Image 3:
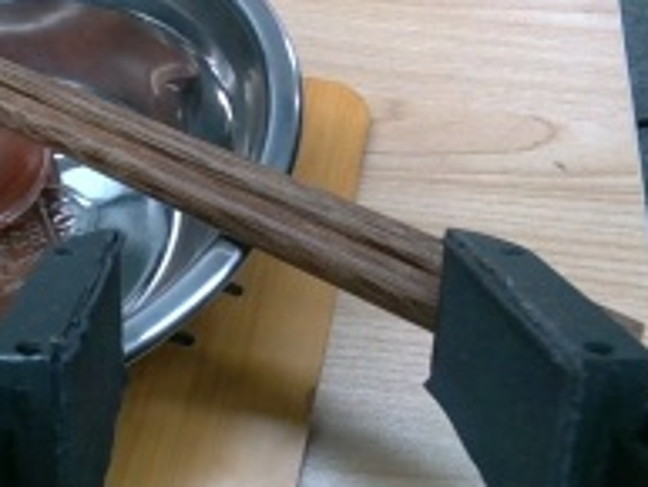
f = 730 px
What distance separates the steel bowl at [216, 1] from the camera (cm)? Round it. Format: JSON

{"answer_cm": 16}

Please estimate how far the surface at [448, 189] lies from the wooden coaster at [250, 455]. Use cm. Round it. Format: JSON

{"answer_cm": 9}

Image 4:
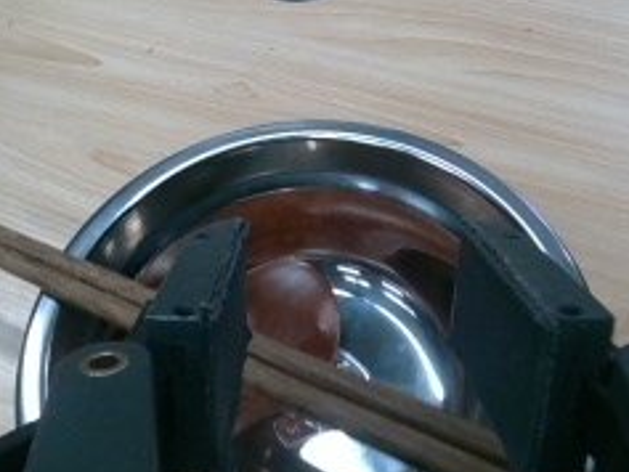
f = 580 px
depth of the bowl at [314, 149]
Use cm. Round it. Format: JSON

{"answer_cm": 17}

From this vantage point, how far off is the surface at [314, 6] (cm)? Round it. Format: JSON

{"answer_cm": 30}

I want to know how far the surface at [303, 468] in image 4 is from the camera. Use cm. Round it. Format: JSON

{"answer_cm": 16}

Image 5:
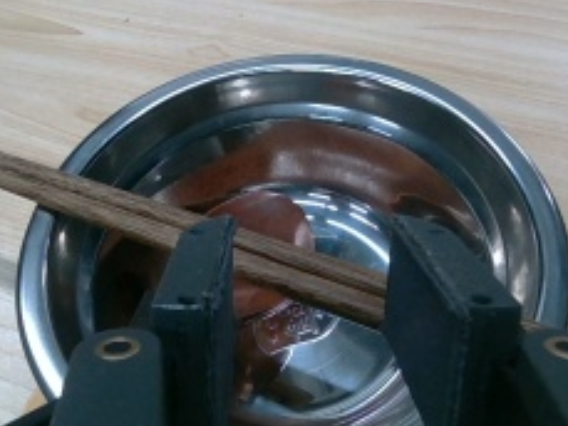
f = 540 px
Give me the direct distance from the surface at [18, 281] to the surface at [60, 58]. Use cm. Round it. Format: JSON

{"answer_cm": 17}

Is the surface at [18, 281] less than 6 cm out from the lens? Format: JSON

{"answer": false}

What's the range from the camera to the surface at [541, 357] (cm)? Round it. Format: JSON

{"answer_cm": 7}

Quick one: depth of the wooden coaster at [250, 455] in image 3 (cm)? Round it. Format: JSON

{"answer_cm": 15}

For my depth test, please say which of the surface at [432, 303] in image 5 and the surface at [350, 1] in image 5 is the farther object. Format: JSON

{"answer": "surface at [350, 1] in image 5"}

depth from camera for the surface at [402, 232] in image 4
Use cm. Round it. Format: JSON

{"answer_cm": 18}

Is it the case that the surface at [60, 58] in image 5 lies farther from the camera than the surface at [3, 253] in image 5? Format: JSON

{"answer": true}

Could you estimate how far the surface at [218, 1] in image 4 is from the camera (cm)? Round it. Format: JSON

{"answer_cm": 31}

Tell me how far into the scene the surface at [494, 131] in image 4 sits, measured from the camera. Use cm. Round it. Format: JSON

{"answer_cm": 24}

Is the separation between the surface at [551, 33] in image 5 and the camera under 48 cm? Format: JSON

{"answer": true}

